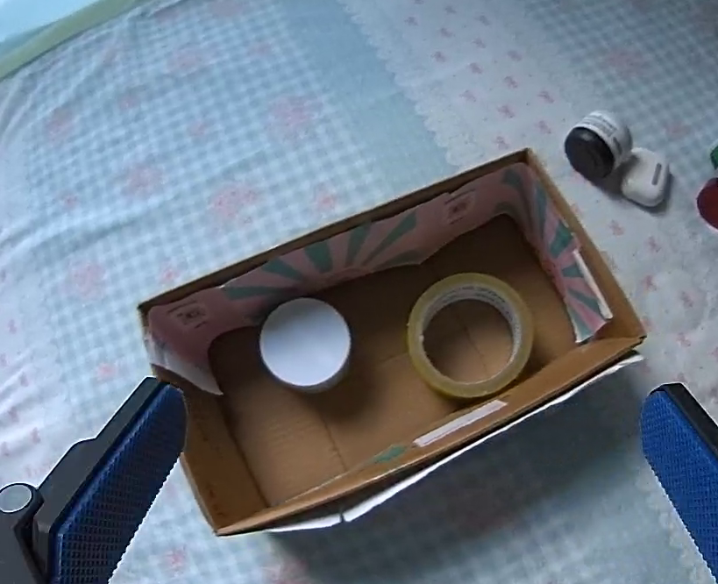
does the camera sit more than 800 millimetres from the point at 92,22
No.
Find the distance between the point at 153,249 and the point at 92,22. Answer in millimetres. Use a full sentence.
Going straight from the point at 153,249 to the point at 92,22 covers 377 millimetres.
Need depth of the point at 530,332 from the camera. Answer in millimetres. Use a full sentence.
Along the camera's viewing axis, the point at 530,332 is 391 millimetres out.
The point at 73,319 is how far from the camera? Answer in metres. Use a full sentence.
The point at 73,319 appears at a camera distance of 0.482 metres.
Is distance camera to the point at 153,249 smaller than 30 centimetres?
No.
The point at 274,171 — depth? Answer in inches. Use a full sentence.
The point at 274,171 lies at roughly 19.8 inches from the camera.
